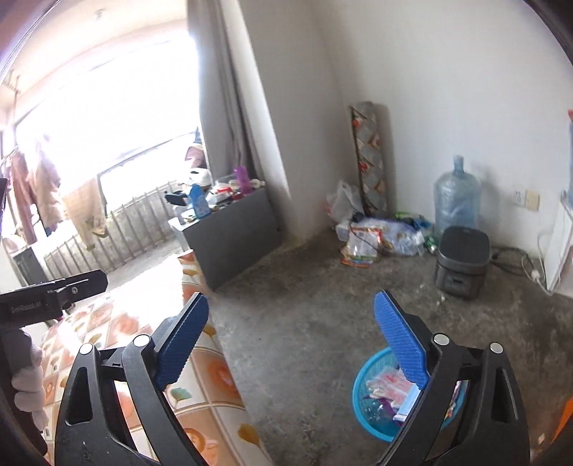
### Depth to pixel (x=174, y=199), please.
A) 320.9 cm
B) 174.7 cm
B)

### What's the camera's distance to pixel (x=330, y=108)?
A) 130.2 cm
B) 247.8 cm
A)

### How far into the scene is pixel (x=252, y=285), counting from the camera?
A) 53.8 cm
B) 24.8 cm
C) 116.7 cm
C)

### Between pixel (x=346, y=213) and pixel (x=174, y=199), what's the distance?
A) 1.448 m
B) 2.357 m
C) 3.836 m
A)

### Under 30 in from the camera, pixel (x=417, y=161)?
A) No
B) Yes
A)

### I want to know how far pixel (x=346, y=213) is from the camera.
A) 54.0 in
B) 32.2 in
A)

